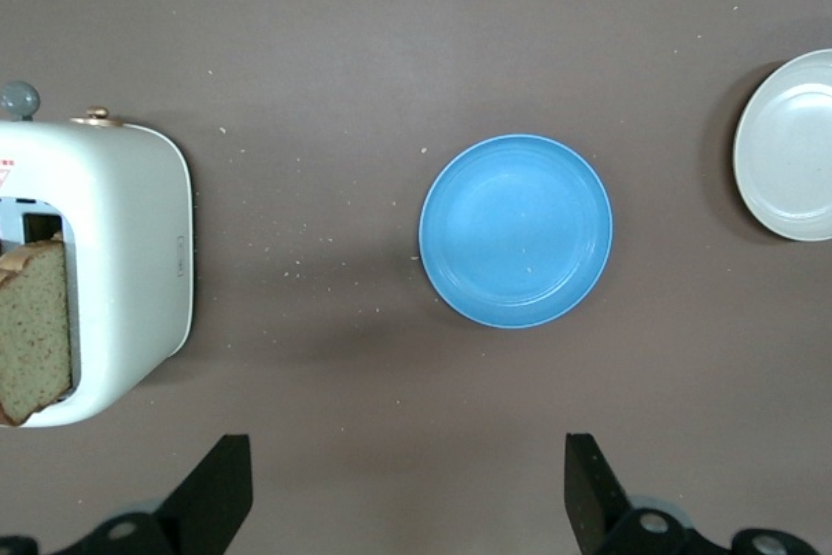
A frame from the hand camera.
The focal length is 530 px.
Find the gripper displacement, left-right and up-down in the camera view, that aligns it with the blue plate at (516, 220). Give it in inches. right by 3.4; up by 2.0
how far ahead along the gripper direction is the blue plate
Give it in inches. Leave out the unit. 15.5
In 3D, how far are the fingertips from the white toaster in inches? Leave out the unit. 12.8
